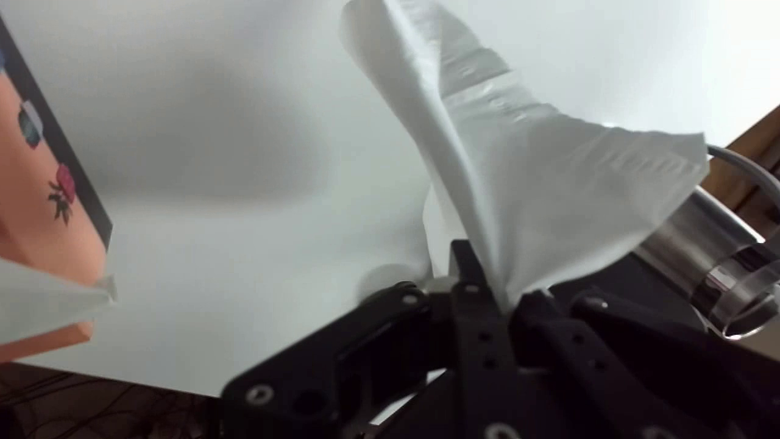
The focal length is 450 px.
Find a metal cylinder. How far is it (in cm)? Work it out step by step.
Location: (705, 250)
Endpoints: (688, 300), (754, 231)
Span in the image = √((754 - 688)² + (300 - 231)²) = 95 px
Actual span ≈ 7.4 cm
Depth = focal length × actual span / span in the image = 450 × 7.4 / 95 = 35.1 cm
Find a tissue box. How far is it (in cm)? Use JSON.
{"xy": [55, 223], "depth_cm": 27.8}
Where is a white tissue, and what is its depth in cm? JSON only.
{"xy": [47, 302], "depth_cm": 20.9}
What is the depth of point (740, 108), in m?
0.556
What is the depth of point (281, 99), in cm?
36.1
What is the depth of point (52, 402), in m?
1.508
